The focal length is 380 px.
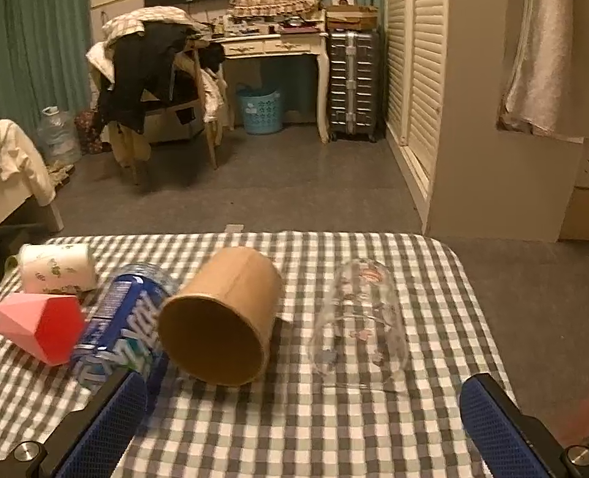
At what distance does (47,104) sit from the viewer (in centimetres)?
289.4

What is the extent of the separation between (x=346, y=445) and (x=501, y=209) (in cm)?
132.9

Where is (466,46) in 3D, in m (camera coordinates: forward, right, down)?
(1.001, 0.537, -0.625)

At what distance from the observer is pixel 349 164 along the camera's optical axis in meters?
2.082

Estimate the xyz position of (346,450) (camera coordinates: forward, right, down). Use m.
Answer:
(0.234, 0.036, 0.148)

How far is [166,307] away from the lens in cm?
26.7

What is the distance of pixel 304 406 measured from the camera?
269mm

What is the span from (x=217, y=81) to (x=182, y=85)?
254 mm

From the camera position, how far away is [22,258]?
1.110ft

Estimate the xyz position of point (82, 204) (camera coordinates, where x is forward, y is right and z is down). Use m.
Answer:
(1.855, -1.171, -0.207)

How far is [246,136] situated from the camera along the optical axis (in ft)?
8.549

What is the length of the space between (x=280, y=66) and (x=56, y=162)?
1698 millimetres

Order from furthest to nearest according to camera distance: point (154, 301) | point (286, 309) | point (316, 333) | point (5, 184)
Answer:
point (5, 184)
point (286, 309)
point (316, 333)
point (154, 301)

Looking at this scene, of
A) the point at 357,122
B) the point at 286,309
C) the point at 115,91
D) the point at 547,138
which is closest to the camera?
the point at 286,309

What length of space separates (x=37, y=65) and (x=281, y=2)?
7.862 ft

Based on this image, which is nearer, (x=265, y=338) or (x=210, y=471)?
(x=210, y=471)

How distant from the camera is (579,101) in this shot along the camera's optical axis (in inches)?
38.88

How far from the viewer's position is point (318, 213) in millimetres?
1621

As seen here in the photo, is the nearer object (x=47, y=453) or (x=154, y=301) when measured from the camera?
(x=47, y=453)

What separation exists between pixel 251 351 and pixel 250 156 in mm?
2048

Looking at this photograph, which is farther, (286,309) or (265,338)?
(286,309)

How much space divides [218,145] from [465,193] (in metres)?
1.688

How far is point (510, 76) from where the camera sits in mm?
1030
